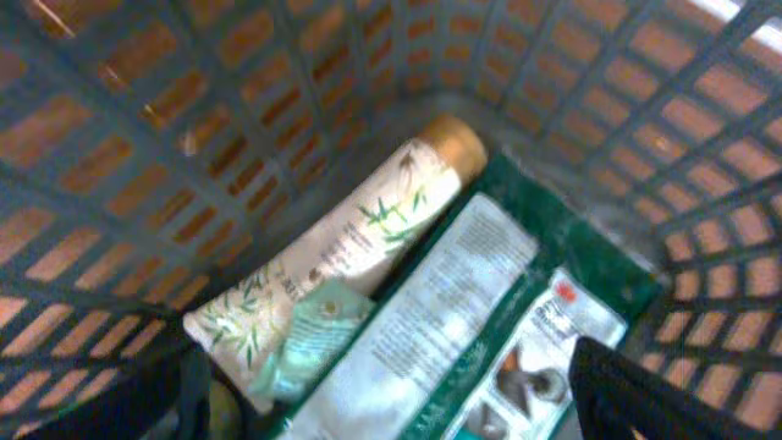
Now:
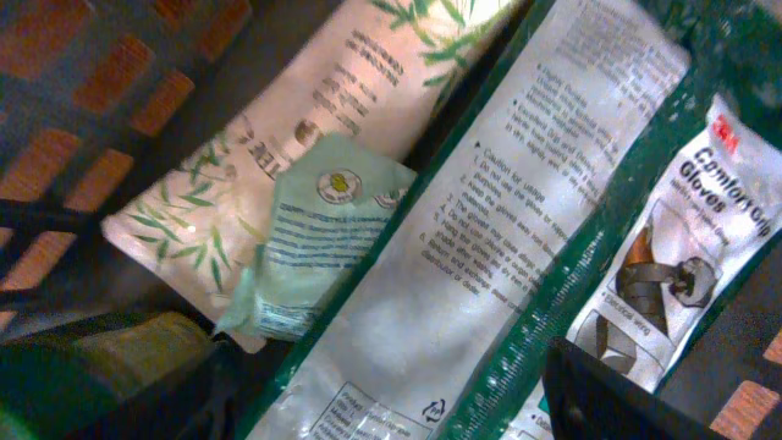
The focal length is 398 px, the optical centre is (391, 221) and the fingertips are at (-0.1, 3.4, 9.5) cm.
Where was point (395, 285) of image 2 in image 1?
[356, 370]
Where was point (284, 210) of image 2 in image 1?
[298, 321]
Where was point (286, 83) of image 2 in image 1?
[306, 245]
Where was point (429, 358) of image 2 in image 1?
[373, 417]
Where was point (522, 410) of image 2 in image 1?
out of view
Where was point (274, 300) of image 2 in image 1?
[286, 373]
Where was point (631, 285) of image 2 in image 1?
[506, 383]
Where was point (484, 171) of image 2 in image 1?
[410, 307]
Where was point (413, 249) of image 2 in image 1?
[367, 349]
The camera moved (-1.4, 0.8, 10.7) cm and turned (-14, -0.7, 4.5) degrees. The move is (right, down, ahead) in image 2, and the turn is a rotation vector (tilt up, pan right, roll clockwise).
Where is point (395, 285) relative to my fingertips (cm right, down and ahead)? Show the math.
Same point in image 1: (356, 370)
Lens distortion: small
Corrected for the turn = (356, 370) rotated by (14, 0.7, -4.5) degrees = (370, 268)
Parallax in x = 370 - 395 = -25 px
Pixels from centre = 370 - 391 = -21 px
Depth = (focal length * move right - pixels from centre * move ahead) / parallax = (398 * (-1.4) - (-21) * 10.7) / (-25) = (-557.2 - (-224.7)) / (-25) = -332.5 / (-25) = 13.3 cm
Right of the camera = (x - centre x) * depth / focal length = (395 - 391) * 13.3 / 398 = 0.1 cm
Down from the camera = (y - centre y) * depth / focal length = (285 - 221) * 13.3 / 398 = 2.1 cm
From the fingertips = (right, down, depth) - fingertips = (0.1, 2.1, 13.3) - (-0.1, 3.4, 9.5) = (0.2, -1.3, 3.8) cm
Would the fingertips close on that exact spot? no
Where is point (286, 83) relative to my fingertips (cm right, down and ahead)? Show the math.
Same point in image 1: (306, 245)
Lens distortion: small
Corrected for the turn = (306, 245) rotated by (14, 0.7, -4.5) degrees = (308, 154)
Parallax in y = 154 - 83 = 71 px
Pixels from centre = 154 - 221 = -67 px
Depth = (focal length * move down - pixels from centre * move ahead) / parallax = (398 * 0.8 - (-67) * 10.7) / 71 = (318.4 - (-716.9)) / 71 = 1035.3 / 71 = 14.6 cm
Right of the camera = (x - centre x) * depth / focal length = (286 - 391) * 14.6 / 398 = -3.9 cm
Down from the camera = (y - centre y) * depth / focal length = (83 - 221) * 14.6 / 398 = -5.1 cm
From the fingertips = (right, down, depth) - fingertips = (-3.9, -5.1, 14.6) - (-0.1, 3.4, 9.5) = (-3.8, -8.5, 5.1) cm
Would the fingertips close on that exact spot? no
